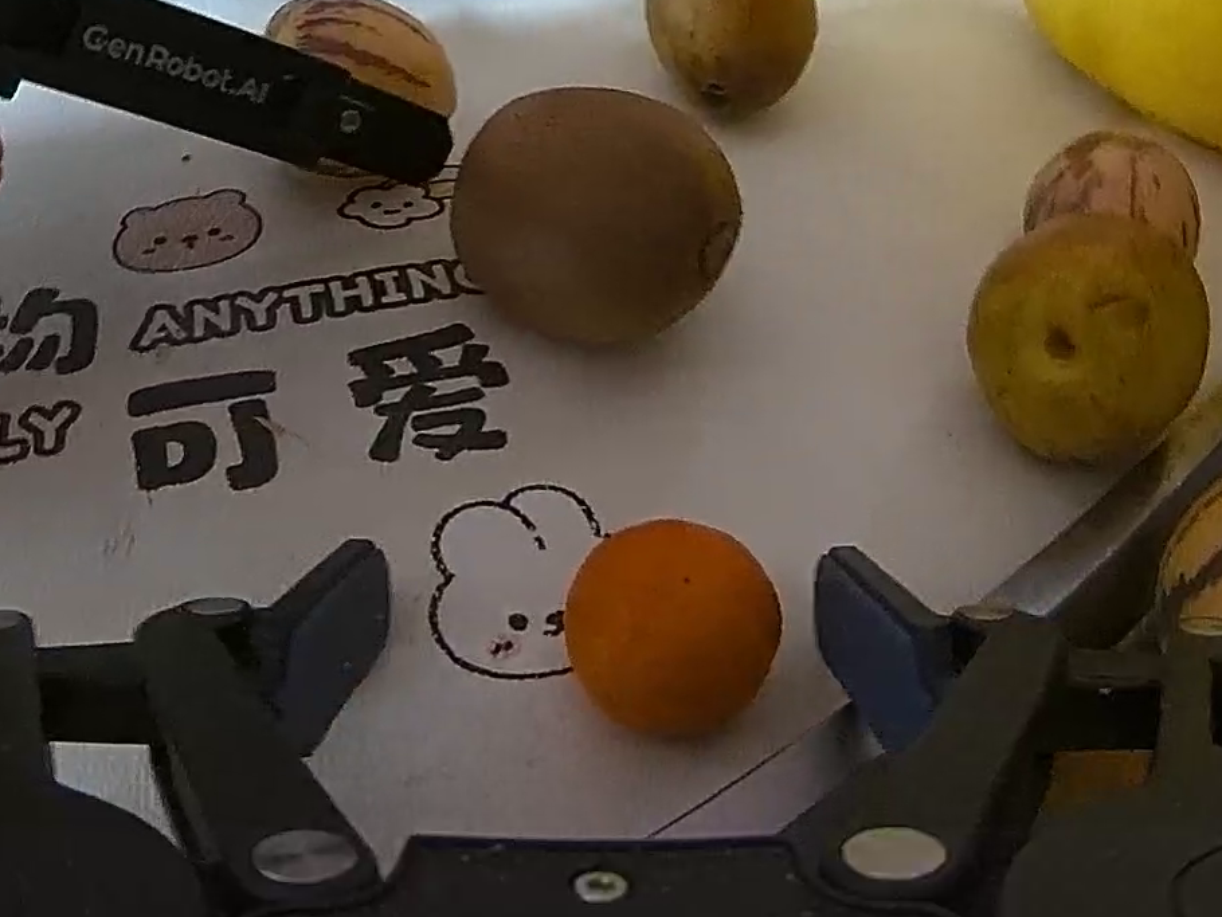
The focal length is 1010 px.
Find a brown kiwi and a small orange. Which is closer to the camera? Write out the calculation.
Brown kiwi: pixel (596, 234), depth ~ 19.0 cm
Small orange: pixel (673, 641), depth ~ 13.9 cm
Compare the depths: 13.9 < 19.0
Answer: small orange
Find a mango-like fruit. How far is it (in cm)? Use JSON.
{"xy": [731, 12], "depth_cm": 27.4}
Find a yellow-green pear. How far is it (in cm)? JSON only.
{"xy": [1087, 332], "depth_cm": 17.0}
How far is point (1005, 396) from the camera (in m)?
0.185
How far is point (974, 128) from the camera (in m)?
0.307
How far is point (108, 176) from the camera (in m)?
0.251
